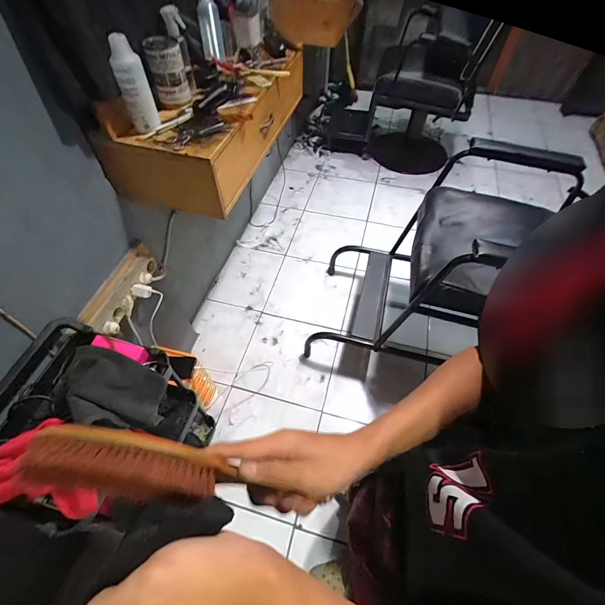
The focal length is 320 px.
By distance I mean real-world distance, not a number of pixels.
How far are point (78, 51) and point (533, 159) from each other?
4.072 ft

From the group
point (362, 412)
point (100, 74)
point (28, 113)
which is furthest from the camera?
point (362, 412)

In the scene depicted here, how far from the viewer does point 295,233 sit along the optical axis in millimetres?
1878

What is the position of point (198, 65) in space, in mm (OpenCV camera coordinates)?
(-297, -678, 926)

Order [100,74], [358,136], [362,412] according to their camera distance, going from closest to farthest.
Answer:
[100,74] → [362,412] → [358,136]

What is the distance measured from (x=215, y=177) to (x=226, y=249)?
0.961 m

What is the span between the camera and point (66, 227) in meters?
0.757

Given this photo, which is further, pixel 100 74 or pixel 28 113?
pixel 100 74

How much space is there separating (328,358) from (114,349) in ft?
2.896

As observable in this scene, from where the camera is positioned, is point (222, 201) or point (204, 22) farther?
point (204, 22)

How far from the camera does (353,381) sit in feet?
4.574

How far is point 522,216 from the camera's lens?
104.1cm

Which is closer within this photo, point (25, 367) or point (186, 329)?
point (25, 367)

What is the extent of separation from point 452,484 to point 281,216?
5.995ft

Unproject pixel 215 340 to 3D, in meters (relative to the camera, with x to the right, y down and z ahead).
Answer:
(-0.412, 0.178, 1.535)

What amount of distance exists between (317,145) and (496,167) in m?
1.191

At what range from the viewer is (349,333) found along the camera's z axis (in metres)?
1.487

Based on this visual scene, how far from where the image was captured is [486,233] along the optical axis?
1.056 m

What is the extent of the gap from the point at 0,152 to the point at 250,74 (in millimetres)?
687

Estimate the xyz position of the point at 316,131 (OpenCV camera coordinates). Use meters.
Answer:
(0.102, -1.268, 2.408)

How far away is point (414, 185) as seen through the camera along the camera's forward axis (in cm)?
210.4

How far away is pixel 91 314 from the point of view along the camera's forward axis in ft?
2.706

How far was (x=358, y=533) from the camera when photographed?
411 mm
